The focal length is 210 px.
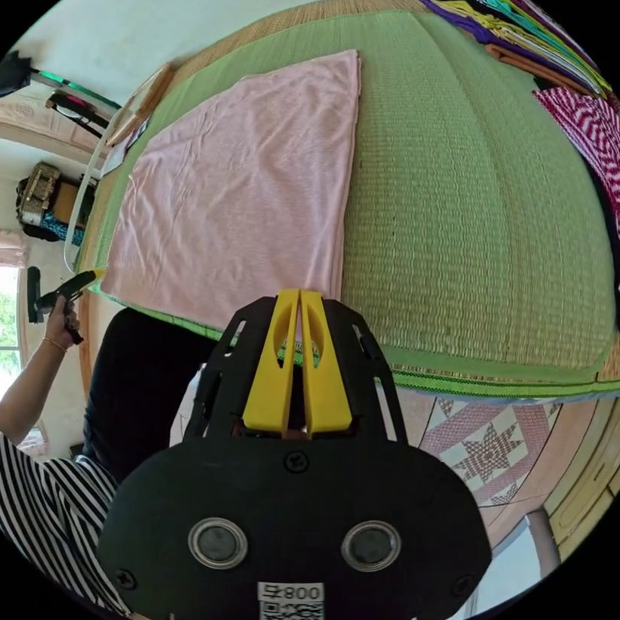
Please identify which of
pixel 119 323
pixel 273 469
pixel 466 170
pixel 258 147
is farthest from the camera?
pixel 119 323

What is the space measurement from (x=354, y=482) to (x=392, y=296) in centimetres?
19.6

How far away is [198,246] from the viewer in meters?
0.311

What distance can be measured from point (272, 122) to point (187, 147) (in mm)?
261

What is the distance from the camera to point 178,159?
0.369m

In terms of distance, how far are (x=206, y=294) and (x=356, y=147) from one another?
30.1 cm

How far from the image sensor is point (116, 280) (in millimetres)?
428

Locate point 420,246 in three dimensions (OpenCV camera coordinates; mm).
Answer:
(121, -68, 207)

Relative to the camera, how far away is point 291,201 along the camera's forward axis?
24.4cm

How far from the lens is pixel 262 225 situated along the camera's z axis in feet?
0.857

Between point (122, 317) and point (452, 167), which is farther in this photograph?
point (122, 317)

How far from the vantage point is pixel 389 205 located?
0.717 feet

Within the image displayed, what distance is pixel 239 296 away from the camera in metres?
0.266

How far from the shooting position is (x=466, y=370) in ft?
0.583

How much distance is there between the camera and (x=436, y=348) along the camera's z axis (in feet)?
0.644

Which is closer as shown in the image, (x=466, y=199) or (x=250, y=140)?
(x=466, y=199)

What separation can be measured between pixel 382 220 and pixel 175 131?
65.8 centimetres

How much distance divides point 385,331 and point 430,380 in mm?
71

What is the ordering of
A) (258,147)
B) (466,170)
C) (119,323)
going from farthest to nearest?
(119,323) > (258,147) > (466,170)

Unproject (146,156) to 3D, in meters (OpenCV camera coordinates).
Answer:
(-0.537, -0.503, 0.450)

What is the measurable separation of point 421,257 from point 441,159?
136 millimetres

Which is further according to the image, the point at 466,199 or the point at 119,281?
the point at 119,281

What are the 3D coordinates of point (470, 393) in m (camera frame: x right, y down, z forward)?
(0.165, 0.087, 0.173)
